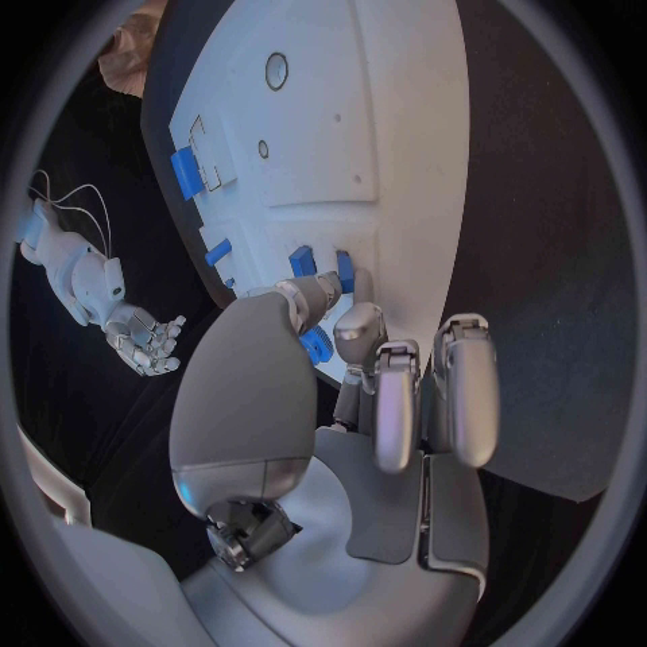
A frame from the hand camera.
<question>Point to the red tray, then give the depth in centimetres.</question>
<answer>not in the image</answer>
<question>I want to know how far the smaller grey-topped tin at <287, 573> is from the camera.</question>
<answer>no smaller grey-topped tin visible</answer>
<question>Where in the image can you see the board?</question>
<answer><339, 123></answer>
